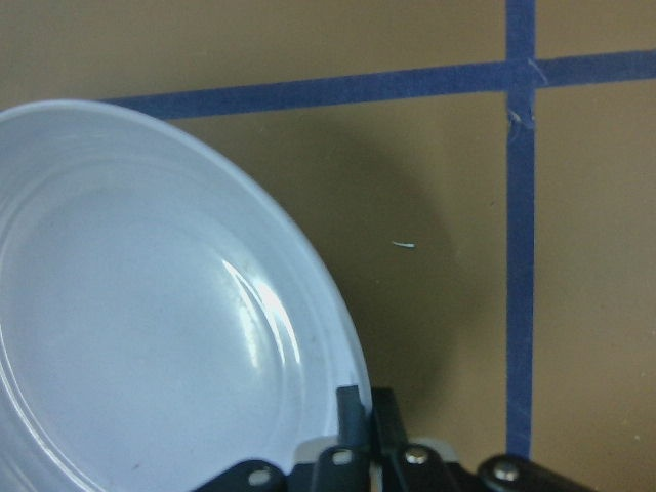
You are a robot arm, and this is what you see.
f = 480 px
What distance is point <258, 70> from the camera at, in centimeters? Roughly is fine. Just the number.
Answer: 18
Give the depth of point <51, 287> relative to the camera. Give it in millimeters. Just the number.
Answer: 192
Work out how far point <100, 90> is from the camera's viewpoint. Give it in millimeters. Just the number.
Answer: 188
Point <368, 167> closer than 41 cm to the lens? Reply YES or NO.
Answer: YES
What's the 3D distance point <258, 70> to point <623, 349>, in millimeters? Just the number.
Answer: 174
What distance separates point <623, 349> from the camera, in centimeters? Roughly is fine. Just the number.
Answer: 18
